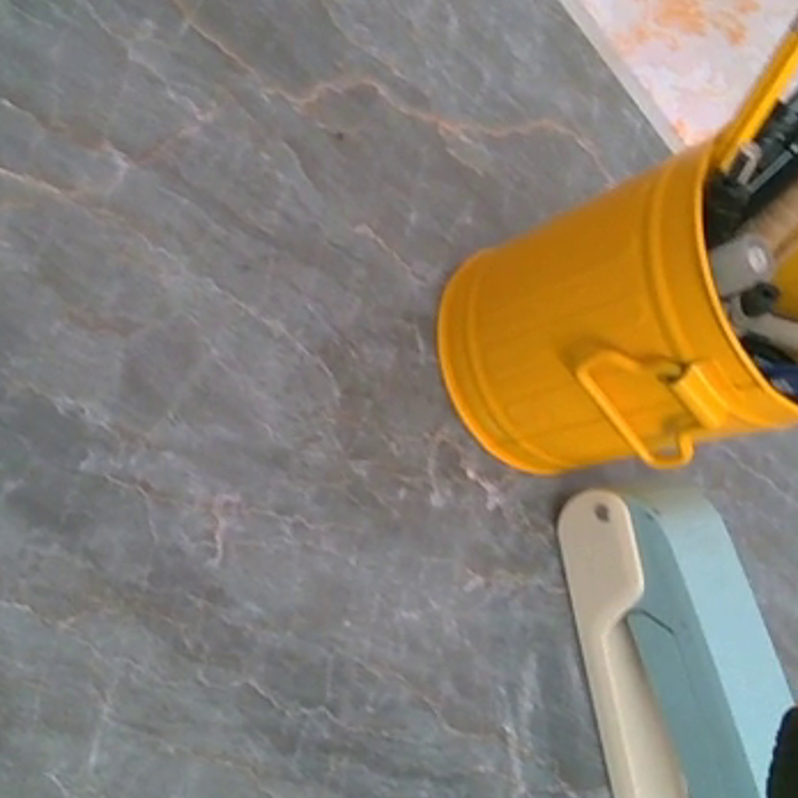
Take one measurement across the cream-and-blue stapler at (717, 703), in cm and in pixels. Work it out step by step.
Physical size ≈ 6.6 cm
Edges: (598, 729), (787, 688)
Size in pixels = √((787 - 598)² + (729 - 688)²) = 193 px
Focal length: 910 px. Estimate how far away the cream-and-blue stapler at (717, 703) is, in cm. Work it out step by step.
Distance = focal length × physical size / size in pixels = 910 × 6.6 / 193 = 31.1 cm
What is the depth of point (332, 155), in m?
0.331
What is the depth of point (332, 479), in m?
0.301
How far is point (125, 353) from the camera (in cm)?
27.4
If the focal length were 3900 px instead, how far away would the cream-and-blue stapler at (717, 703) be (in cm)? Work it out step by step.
Distance = focal length × physical size / size in pixels = 3900 × 6.6 / 193 = 133.4 cm
